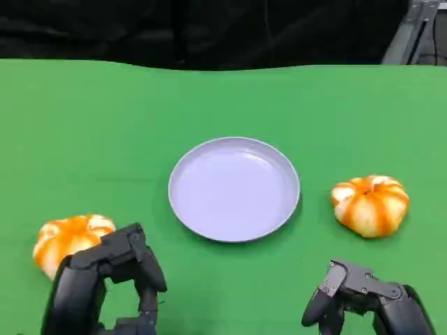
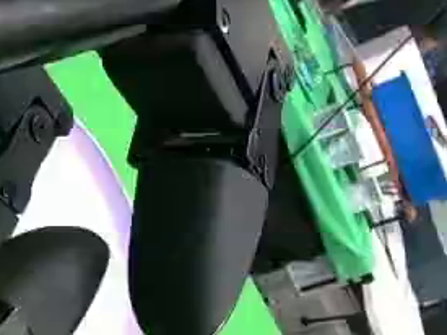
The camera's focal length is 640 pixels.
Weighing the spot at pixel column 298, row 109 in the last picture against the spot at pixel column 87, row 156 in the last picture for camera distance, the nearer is the spot at pixel column 87, row 156 in the last picture.
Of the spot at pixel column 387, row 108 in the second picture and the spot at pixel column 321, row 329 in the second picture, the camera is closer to the spot at pixel column 387, row 108 in the second picture.
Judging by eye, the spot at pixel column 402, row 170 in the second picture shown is 1.154 m from the camera.
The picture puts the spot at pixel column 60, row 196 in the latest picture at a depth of 0.420 m.
